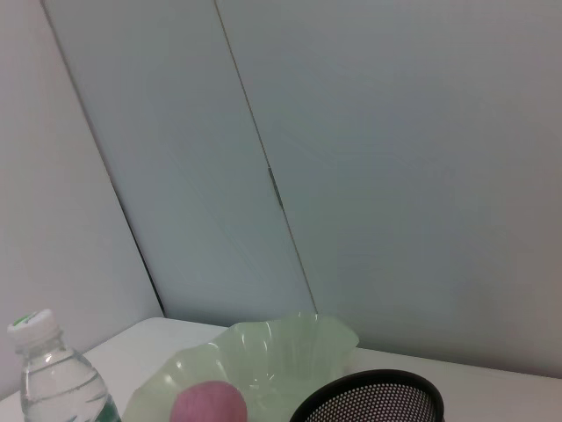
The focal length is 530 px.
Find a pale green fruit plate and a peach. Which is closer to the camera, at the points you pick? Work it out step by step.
Pale green fruit plate: at (255, 360), depth: about 56.2 cm
Peach: at (208, 405), depth: about 44.1 cm
Depths: 44.1 < 56.2
Closer: peach
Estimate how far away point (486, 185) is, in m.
0.41
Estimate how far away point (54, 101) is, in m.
0.82
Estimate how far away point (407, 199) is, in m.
0.47
